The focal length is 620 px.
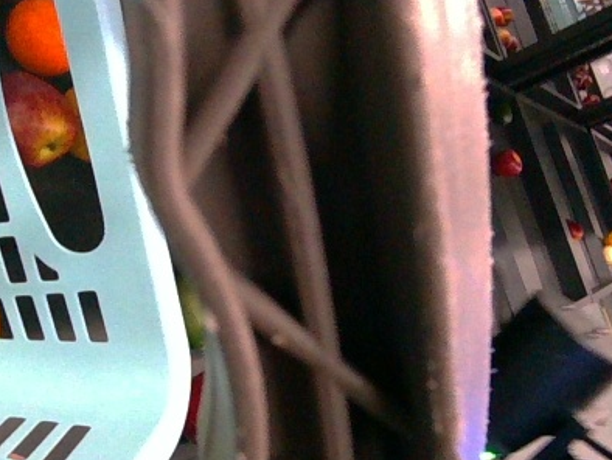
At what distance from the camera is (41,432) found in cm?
24.8

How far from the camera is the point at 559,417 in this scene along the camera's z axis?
28.1cm

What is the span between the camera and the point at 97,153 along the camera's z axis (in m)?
0.220

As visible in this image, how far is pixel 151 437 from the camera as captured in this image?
0.230 meters

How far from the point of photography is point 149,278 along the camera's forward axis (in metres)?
0.234

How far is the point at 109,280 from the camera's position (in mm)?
240

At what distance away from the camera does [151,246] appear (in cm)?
23.3

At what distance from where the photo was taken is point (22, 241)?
0.815ft

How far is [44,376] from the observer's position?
25.8 cm
